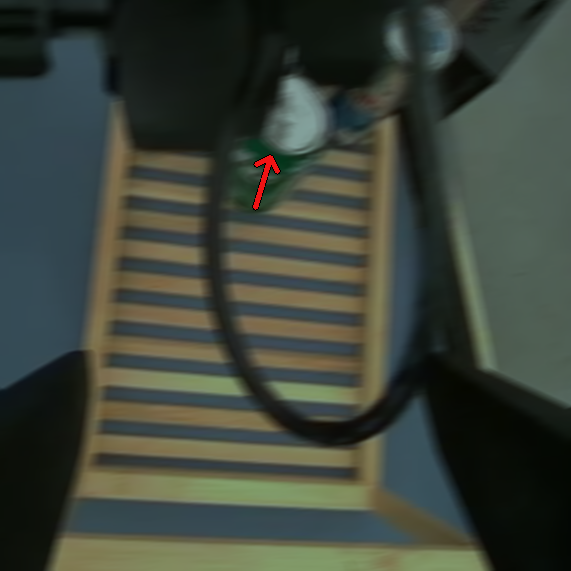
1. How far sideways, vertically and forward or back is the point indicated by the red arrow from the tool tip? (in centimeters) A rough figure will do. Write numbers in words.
Right by three centimetres / up by one centimetre / forward by twenty-seven centimetres.
